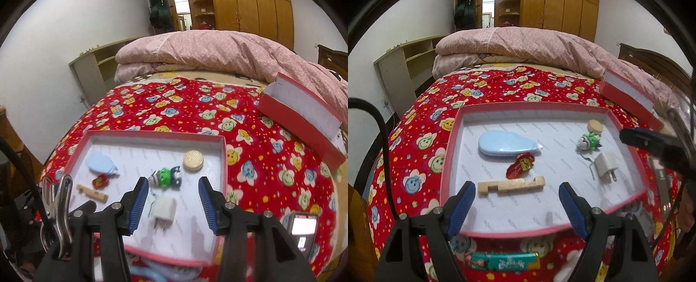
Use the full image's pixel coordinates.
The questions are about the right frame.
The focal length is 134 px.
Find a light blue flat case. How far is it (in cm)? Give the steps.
Position in the image: (504, 145)
Endpoints: (478, 141), (542, 148)
Apparent size = sqrt((542 - 478)**2 + (148 - 141)**2) = 64 px
Real size ~ 8.6 cm
Distance from the camera = focal length * real size / apparent size = 134 * 8.6 / 64 = 18.0 cm
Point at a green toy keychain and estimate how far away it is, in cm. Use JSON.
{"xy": [588, 142], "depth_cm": 17.7}
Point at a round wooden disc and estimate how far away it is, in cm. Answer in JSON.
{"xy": [595, 127], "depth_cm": 20.7}
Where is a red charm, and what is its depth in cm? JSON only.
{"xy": [521, 166], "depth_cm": 15.4}
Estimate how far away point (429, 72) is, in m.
1.377
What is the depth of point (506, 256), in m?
0.101
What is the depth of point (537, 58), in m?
0.528
